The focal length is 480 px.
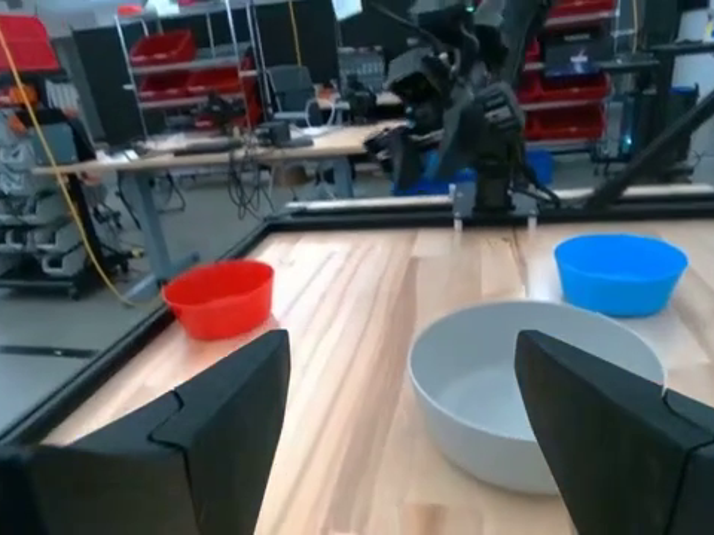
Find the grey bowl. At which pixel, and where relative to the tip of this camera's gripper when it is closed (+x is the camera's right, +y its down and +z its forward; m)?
[472,390], offset (0.079, 0.076, 0.265)

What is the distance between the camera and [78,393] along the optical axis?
16.61 inches

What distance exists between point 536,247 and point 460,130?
0.868 feet

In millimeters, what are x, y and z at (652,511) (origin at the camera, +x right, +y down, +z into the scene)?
(40, 33, 64)

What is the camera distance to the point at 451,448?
291 mm

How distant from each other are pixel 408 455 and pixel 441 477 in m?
0.03

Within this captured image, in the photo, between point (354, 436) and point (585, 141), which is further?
point (585, 141)

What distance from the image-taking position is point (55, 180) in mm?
2931

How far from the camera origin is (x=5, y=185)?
9.331 ft

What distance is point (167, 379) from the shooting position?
437 mm

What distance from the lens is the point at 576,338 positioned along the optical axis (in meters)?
0.36

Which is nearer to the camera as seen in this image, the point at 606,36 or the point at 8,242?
the point at 8,242

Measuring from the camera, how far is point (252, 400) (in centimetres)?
8.1

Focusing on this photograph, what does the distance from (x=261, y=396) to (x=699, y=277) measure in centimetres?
60.4

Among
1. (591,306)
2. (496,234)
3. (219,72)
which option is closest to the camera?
(591,306)

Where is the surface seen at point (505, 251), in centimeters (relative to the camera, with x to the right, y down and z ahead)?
(20.1, -2.1, 65.3)

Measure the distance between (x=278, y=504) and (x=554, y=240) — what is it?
1.757 feet

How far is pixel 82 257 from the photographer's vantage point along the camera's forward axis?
3089 millimetres
